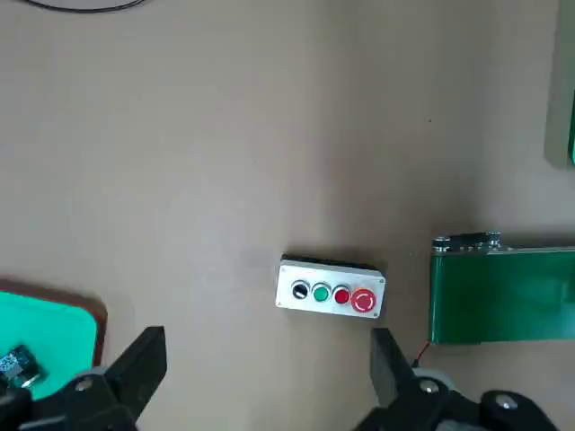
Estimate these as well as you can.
the surface at (488, 190) depth from viewpoint = 0.60 meters.
the control box seen at (330, 294) depth from viewpoint = 0.55 meters.
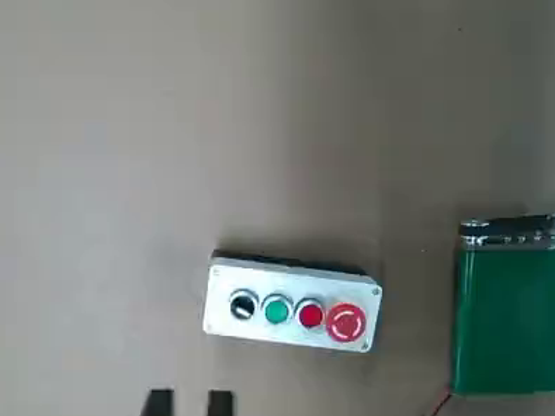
the control box seen at (292, 312) depth from viewpoint = 0.53 meters.
the surface at (288, 218) depth from viewpoint = 0.59 meters.
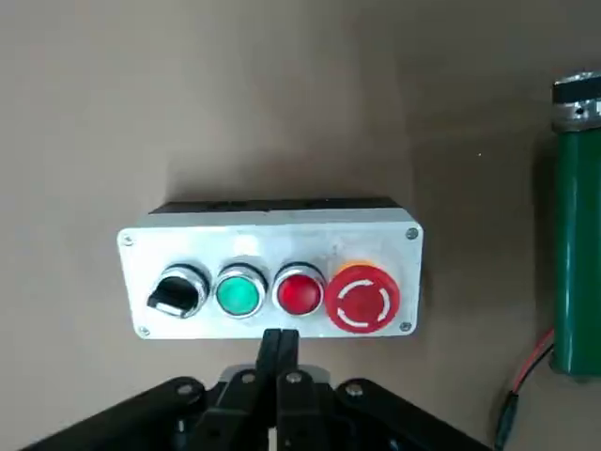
the surface at (555, 123) depth from viewpoint = 0.19 meters.
the control box seen at (264, 272) depth from viewpoint = 0.20 meters.
